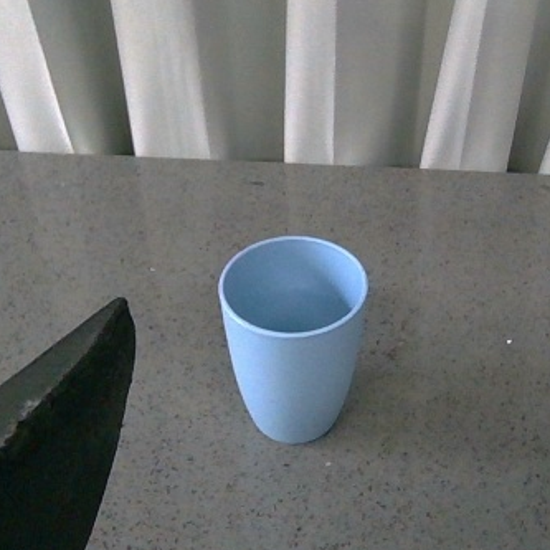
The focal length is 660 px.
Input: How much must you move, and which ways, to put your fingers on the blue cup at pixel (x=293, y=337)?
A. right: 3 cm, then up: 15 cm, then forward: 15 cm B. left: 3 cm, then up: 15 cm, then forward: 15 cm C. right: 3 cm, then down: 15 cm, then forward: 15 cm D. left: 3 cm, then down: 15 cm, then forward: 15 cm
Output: D
